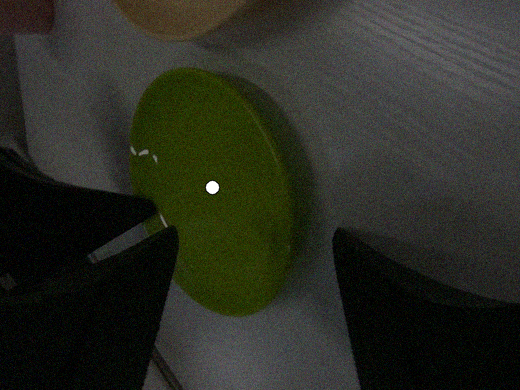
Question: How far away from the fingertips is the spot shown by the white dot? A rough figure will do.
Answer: 56 millimeters

